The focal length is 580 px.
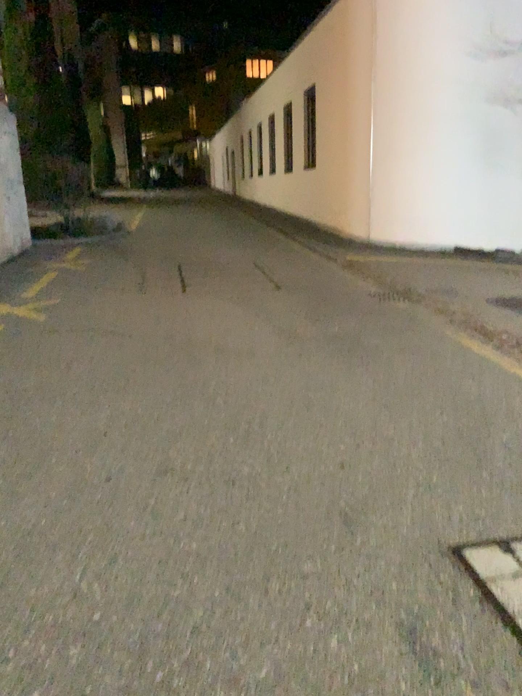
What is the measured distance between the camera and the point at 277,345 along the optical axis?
472 centimetres

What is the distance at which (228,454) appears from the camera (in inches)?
114

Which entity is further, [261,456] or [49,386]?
[49,386]

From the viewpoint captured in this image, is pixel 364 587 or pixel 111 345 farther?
pixel 111 345

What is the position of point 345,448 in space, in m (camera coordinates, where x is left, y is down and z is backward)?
(-0.43, 0.55, -2.94)

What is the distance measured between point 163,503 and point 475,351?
300cm

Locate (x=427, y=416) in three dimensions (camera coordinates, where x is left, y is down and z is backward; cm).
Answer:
(-96, 43, -333)

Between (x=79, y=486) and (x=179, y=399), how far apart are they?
107cm

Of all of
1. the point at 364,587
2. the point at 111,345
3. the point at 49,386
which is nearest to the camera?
the point at 364,587

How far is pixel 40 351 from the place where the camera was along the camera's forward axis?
4598 mm

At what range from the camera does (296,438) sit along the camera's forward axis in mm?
3066

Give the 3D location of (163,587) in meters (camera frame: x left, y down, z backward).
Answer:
(0.33, 0.84, -1.98)

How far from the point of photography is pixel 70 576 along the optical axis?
2.04 metres

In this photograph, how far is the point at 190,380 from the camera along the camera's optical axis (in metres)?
3.91

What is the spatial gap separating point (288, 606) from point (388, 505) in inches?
28.8

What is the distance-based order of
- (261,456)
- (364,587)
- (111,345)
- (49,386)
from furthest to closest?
(111,345)
(49,386)
(261,456)
(364,587)

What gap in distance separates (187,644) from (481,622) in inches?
35.8

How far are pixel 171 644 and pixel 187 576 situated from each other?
0.31 meters

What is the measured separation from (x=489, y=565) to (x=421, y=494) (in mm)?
505

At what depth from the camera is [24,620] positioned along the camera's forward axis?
6.06 feet

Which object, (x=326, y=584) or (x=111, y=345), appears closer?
(x=326, y=584)

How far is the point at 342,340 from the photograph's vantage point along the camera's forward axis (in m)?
4.84

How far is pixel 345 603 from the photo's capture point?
189cm
